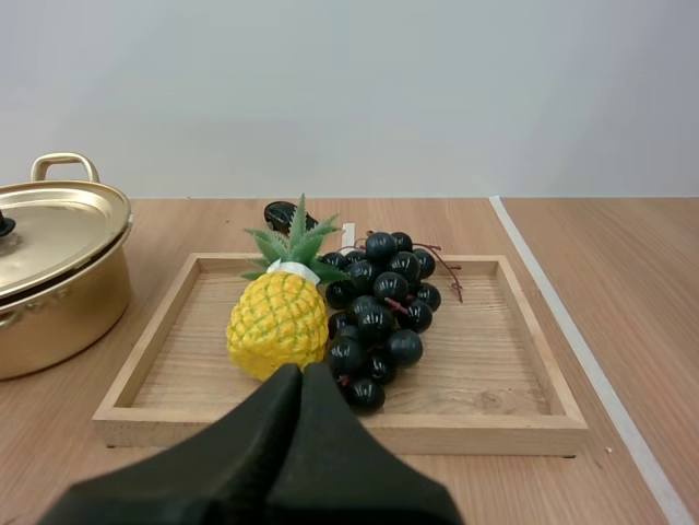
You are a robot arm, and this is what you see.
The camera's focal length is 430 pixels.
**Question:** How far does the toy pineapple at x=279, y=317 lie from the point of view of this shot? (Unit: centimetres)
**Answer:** about 23.2 cm

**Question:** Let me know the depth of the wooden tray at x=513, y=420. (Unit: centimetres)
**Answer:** about 22.3 cm

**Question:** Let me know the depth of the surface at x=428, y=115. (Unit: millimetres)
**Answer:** about 435 mm

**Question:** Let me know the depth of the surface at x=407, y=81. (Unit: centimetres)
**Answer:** about 41.6 cm

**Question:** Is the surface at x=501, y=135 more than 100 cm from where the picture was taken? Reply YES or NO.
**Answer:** NO

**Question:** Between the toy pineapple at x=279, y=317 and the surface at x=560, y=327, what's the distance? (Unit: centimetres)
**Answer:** about 21.1 cm

